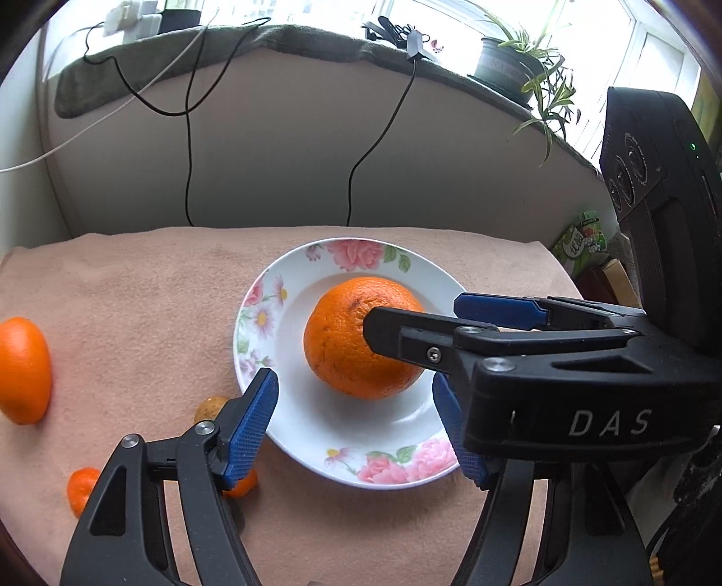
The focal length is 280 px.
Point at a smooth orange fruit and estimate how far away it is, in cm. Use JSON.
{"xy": [339, 354], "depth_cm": 13.3}
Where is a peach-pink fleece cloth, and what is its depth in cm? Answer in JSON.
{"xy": [134, 314], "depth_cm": 15.8}
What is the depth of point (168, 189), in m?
0.297
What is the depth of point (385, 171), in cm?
38.3
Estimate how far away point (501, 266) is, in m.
0.316
